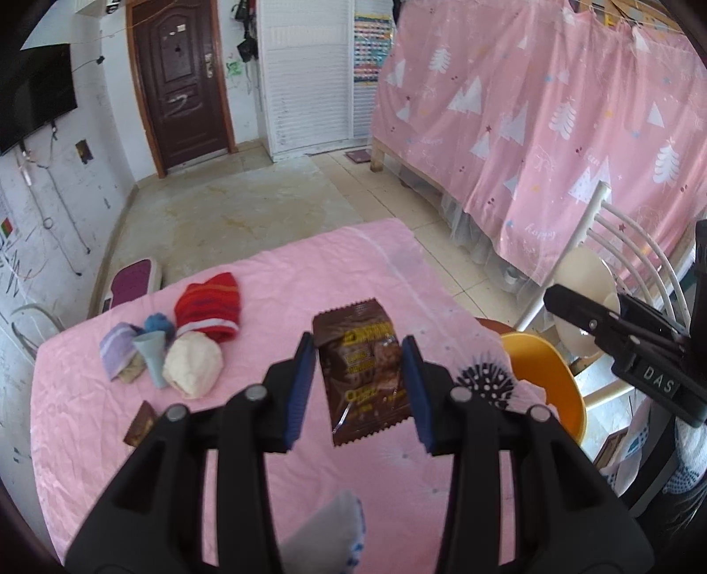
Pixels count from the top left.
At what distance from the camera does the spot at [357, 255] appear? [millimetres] About 294 millimetres.
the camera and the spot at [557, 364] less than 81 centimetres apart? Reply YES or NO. YES.
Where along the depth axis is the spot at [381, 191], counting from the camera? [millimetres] About 1827 millimetres.
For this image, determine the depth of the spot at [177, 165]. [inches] About 86 inches.
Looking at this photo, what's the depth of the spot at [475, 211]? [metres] About 1.22 metres.
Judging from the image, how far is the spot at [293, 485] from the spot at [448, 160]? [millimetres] About 1506 millimetres.
